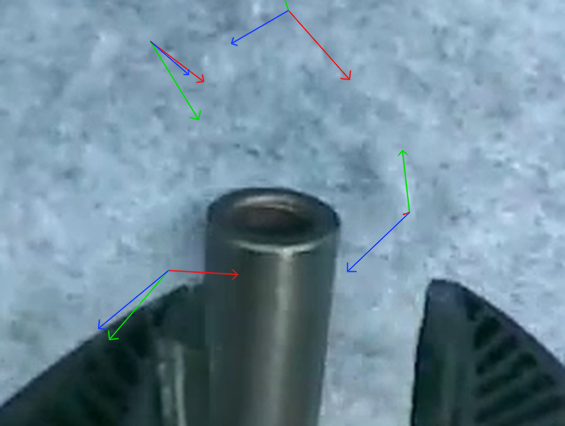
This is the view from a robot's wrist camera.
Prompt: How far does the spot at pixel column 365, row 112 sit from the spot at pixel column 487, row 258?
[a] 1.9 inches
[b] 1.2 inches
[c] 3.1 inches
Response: b

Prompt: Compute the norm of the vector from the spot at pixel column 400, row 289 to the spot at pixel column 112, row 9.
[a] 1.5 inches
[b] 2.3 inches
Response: b

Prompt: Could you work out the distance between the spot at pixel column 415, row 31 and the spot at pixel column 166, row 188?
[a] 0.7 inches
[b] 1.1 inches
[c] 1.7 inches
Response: c

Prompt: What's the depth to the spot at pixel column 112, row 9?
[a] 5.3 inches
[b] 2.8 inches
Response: a

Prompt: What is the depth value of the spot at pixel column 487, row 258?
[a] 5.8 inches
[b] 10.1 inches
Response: a

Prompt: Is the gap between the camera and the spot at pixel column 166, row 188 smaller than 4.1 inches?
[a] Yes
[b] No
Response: b

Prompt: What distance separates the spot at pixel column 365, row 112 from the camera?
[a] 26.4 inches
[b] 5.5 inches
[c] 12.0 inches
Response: b

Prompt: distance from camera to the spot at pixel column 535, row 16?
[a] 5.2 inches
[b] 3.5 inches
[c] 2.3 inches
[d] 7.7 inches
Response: a

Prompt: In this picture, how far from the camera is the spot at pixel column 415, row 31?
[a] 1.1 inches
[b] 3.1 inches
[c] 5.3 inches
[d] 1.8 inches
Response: c

